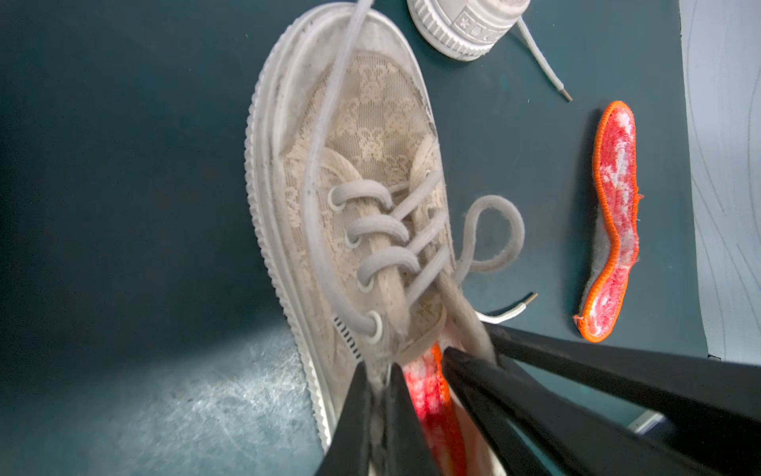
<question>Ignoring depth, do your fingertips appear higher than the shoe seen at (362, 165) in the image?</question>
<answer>no</answer>
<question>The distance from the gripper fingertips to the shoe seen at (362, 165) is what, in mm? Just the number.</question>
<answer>80</answer>
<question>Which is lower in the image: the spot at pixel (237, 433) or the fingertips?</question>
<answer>the spot at pixel (237, 433)</answer>
